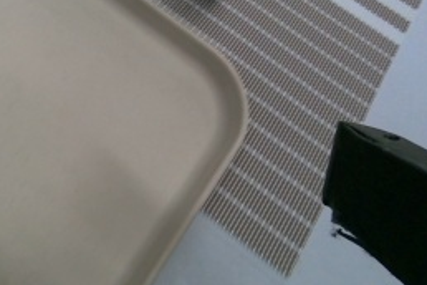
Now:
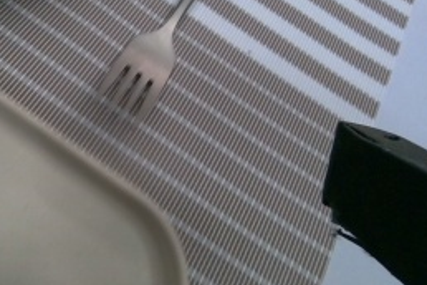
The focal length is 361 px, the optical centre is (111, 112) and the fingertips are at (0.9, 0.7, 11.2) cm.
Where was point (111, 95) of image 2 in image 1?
out of view
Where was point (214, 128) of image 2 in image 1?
[268, 24]
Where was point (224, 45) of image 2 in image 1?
out of view
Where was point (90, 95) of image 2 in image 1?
out of view
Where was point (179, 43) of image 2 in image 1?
out of view
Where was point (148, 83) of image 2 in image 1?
out of view
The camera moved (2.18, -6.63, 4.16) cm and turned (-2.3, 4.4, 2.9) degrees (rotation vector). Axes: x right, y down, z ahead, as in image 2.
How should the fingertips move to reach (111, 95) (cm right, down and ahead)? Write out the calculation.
In image 1: out of view, so can't triangulate
Estimated depth ≈ 15.0 cm
Right of the camera = (x - centre x) · depth / focal length = (111 - 111) · 15.0 / 361 = 0.0 cm
Down from the camera = (y - centre y) · depth / focal length = (95 - 112) · 15.0 / 361 = -0.7 cm
From the fingertips = (right, down, depth) - fingertips = (0.0, -0.7, 15.0) - (0.9, 0.7, 11.2) = (-0.9, -1.4, 3.8) cm
Between the fingers? no
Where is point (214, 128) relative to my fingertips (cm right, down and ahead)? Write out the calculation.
In image 1: (268, 24)
Lens distortion: small
Without the rotation = (268, 24) rotated by (2.3, -4.4, -2.9) degrees = (233, 4)
Shift in y = 4 - 128 = -124 px
Pixels from centre = 4 - 112 = -108 px
Depth = (focal length · move down - pixels from centre · move ahead) / shift = (361 · (-6.63) - (-108) · 4.16) / (-124) = (-2393.43 - (-449.28)) / (-124) = -1944.15 / (-124) = 15.7 cm
Right of the camera = (x - centre x) · depth / focal length = (214 - 111) · 15.7 / 361 = 4.5 cm
Down from the camera = (y - centre y) · depth / focal length = (128 - 112) · 15.7 / 361 = 0.7 cm
From the fingertips = (right, down, depth) - fingertips = (4.5, 0.7, 15.7) - (0.9, 0.7, 11.2) = (3.6, 0.0, 4.5) cm
Between the fingers? no
